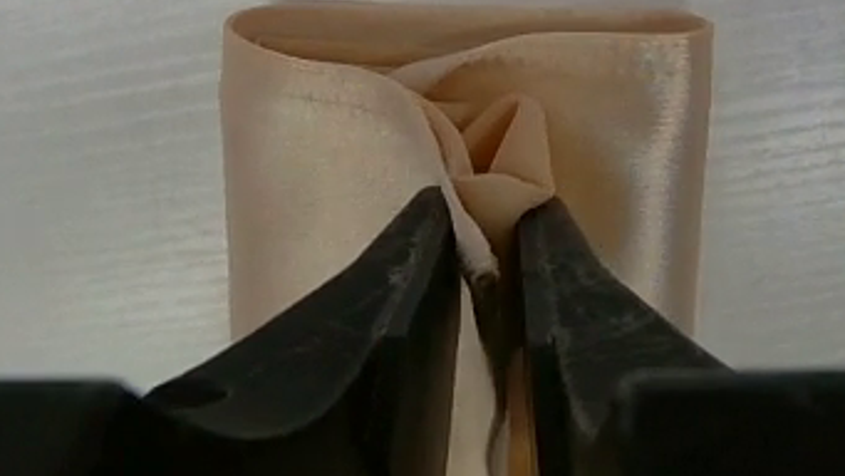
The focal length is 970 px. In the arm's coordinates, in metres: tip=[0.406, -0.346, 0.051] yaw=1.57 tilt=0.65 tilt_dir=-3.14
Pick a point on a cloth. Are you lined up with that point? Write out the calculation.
Cloth: pixel (358, 102)
Going straight down, the gripper lands at: (489, 208)
Gap right in the picture: about -0.023 m
Gap up in the picture: about 0.013 m
Picture right, in the arm's axes = (cos(yaw), sin(yaw)) = (cos(1.57), sin(1.57)) = (0.001, 1.000)
Picture up, in the arm's axes = (-sin(yaw), cos(yaw)) = (-1.000, 0.001)
Move = gap right * picture right + gap up * picture up = -0.023 * (0.001, 1.000) + 0.013 * (-1.000, 0.001) = (-0.013, -0.023) m
Target = tip + move = (0.406, -0.346) + (-0.013, -0.023) = (0.393, -0.369) m
Distance to move = sqrt((-0.013)^2 + (-0.023)^2) = 0.026 m
Lined up (within 0.02 m)? 0.026 >= 0.02, so no
